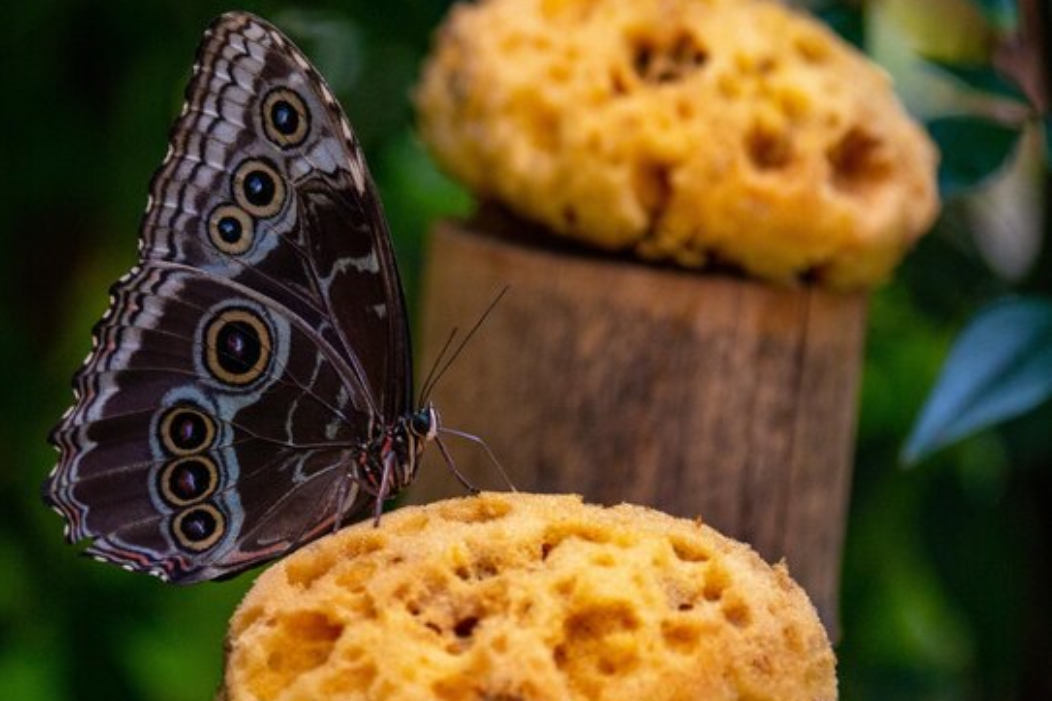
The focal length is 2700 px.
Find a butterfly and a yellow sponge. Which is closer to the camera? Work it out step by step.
Butterfly: pixel (245, 335), depth: about 43.8 cm
Yellow sponge: pixel (677, 121), depth: about 50.2 cm
Depths: 43.8 < 50.2
Closer: butterfly
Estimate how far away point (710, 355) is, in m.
0.500
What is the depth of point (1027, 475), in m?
0.635
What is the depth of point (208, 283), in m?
0.437
